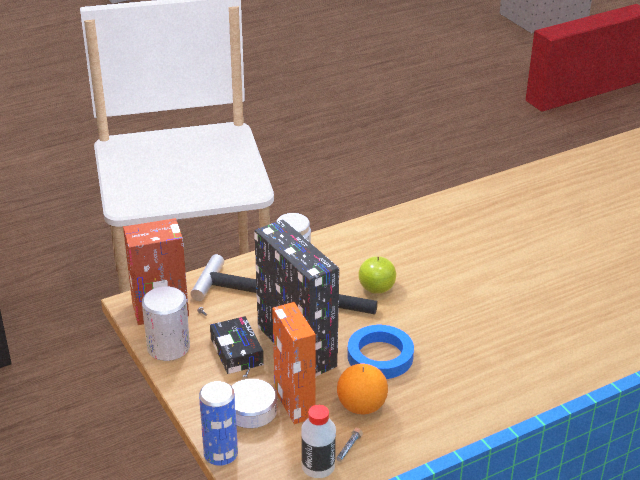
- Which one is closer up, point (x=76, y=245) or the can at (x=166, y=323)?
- The can at (x=166, y=323)
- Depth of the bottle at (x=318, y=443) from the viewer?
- 1.66 metres
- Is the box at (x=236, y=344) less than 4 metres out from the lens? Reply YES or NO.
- YES
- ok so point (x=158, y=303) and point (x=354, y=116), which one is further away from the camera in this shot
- Point (x=354, y=116)
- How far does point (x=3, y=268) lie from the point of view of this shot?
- 3.41 metres
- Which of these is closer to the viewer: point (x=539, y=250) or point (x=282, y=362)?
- Point (x=282, y=362)
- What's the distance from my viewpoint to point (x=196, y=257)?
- 3.46 metres
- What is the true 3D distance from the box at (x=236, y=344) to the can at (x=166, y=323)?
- 0.13 metres
